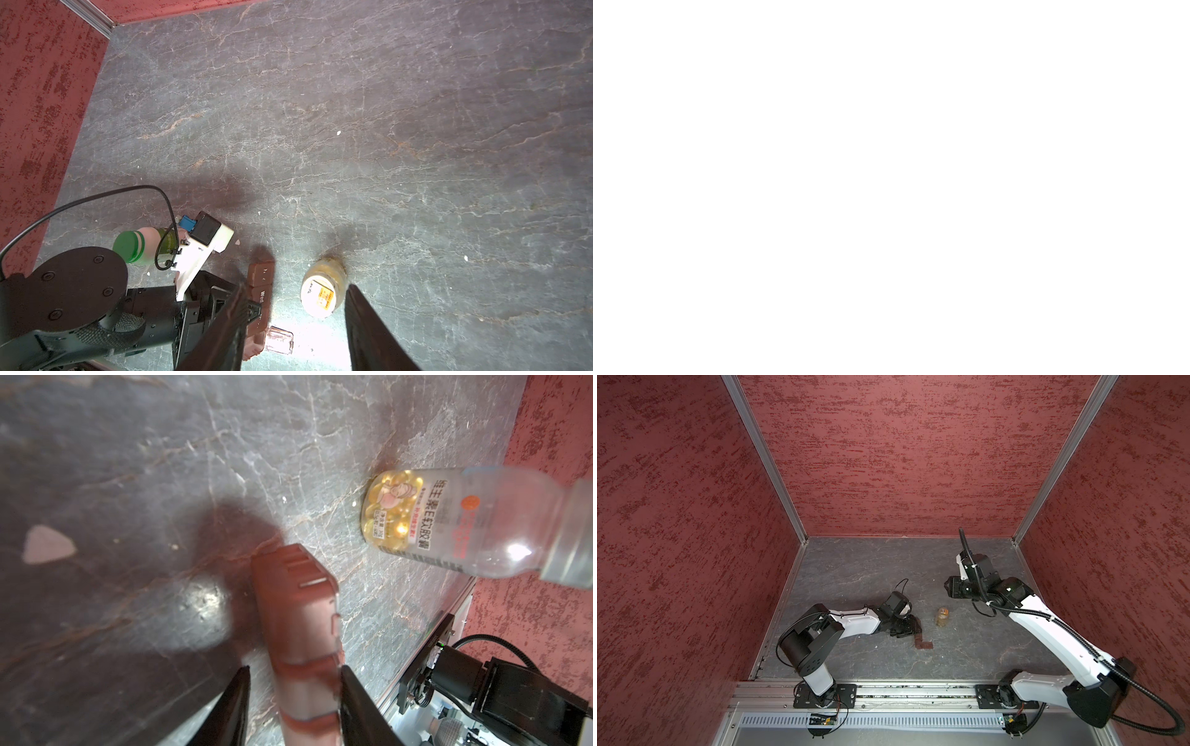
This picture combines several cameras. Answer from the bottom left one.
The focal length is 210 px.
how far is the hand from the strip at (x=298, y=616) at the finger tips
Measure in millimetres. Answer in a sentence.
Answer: It measures 45 millimetres.
